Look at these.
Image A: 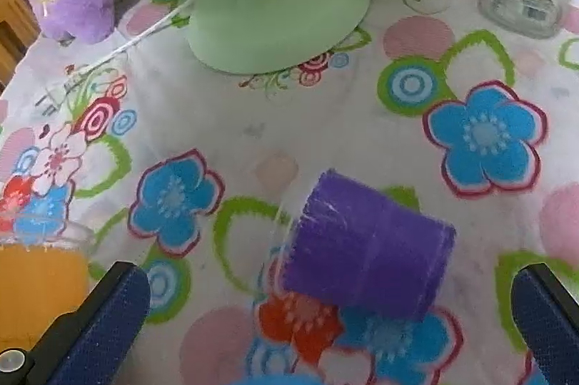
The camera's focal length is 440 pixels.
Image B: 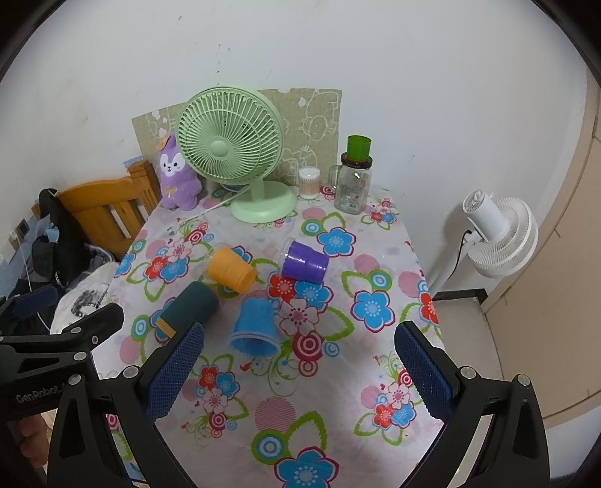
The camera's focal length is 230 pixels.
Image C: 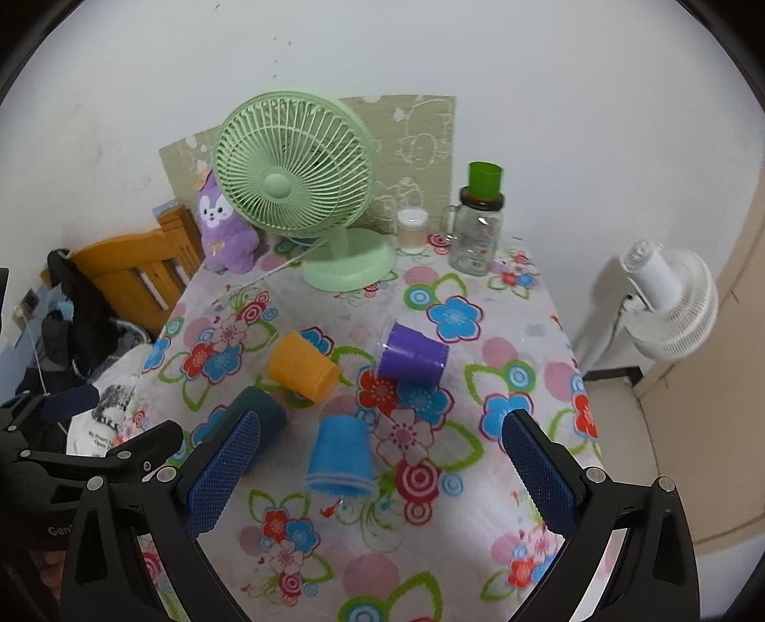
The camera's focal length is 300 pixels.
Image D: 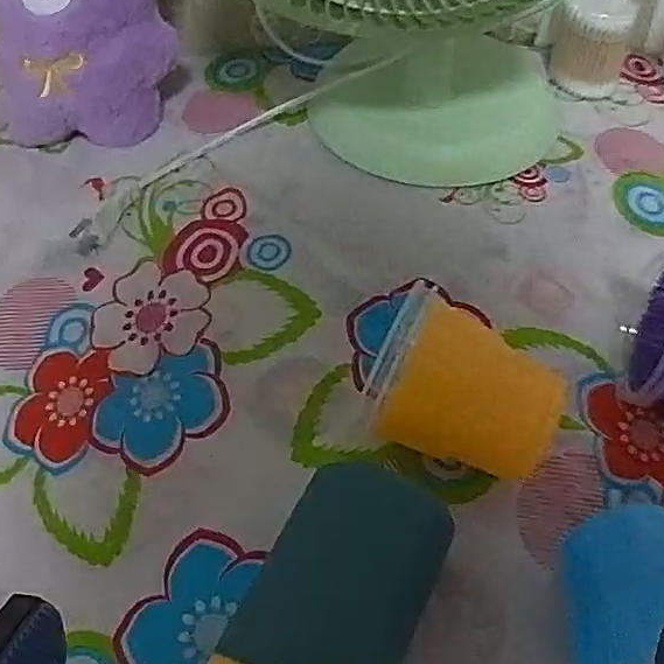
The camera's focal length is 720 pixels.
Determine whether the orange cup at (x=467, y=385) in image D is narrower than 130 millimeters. yes
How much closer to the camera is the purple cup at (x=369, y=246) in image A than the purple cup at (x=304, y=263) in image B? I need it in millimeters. 188 millimeters
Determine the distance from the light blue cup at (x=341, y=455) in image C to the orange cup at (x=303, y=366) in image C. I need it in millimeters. approximately 116 millimeters
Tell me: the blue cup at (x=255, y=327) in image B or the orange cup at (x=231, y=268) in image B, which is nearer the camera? the blue cup
